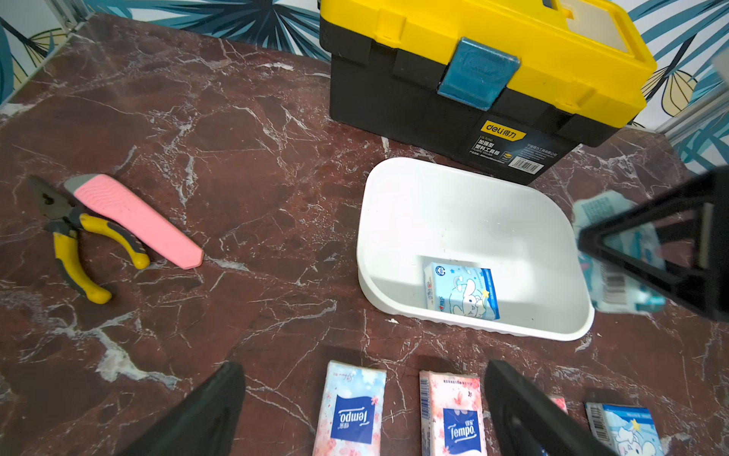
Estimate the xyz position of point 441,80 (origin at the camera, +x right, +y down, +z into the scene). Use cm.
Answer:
(8.8, -15.5, 28.9)

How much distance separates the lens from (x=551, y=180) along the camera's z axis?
0.426m

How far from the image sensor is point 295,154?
34.9 centimetres

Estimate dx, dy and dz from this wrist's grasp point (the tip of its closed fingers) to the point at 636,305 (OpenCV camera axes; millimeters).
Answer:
(159, -8, 53)

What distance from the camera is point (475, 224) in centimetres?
34.9

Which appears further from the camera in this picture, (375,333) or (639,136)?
(639,136)

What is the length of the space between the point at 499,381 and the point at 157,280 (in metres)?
0.297

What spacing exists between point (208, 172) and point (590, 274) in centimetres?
38.3

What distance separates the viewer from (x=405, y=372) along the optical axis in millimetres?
256

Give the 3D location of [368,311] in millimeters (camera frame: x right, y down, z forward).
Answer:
(4, 86, 274)

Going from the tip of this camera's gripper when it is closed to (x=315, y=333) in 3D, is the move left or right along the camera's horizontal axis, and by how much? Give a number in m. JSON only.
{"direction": "left", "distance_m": 0.049}

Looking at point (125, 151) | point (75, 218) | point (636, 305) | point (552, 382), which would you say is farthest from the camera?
point (125, 151)

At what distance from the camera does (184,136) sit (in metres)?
0.328

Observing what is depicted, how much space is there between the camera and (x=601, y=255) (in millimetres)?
162

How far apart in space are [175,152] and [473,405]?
16.32 inches

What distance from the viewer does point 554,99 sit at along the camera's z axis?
0.275 meters

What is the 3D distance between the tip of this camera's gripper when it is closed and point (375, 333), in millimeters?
180

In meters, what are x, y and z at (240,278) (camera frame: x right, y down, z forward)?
(-0.129, 0.050, 0.265)

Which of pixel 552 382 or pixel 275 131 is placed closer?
pixel 552 382

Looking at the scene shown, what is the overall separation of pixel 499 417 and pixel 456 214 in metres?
0.284

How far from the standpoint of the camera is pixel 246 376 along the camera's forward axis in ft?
0.752

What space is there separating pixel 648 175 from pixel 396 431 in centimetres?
62.9

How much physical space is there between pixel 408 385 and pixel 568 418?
21.0 cm

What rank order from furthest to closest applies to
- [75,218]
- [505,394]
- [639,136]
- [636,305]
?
[639,136]
[75,218]
[636,305]
[505,394]

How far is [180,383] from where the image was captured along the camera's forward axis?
218mm

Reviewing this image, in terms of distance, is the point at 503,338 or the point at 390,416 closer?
the point at 390,416

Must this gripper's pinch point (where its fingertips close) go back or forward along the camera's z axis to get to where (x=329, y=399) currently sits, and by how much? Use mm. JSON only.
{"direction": "forward", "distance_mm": 116}
